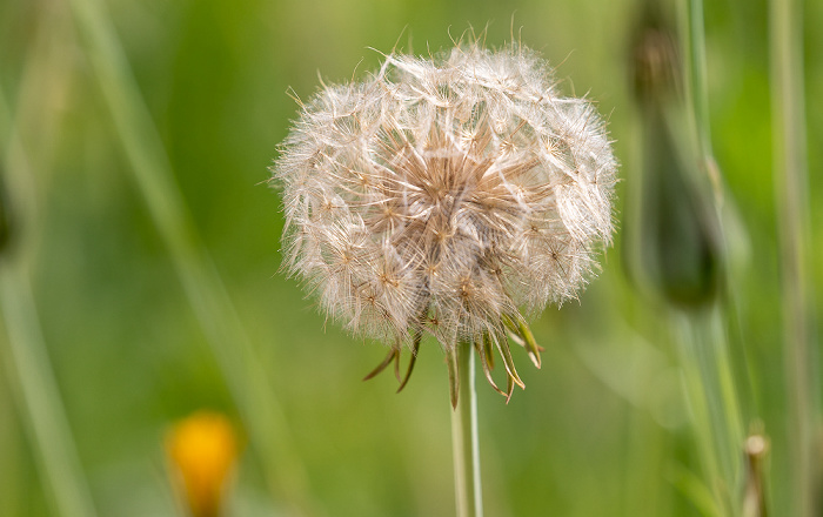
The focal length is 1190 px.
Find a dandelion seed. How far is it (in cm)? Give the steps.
Location: (445, 199)
Endpoints: (286, 227), (614, 167)
Size in the image = √((614 − 286)² + (227 − 167)²) = 333 px
Physical size ≈ 7.3 cm
Depth = focal length × physical size / size in the image = 1190 × 7.3 / 333 = 26.1 cm
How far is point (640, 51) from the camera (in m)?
0.278
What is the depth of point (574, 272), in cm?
24.8
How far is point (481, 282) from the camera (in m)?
0.243
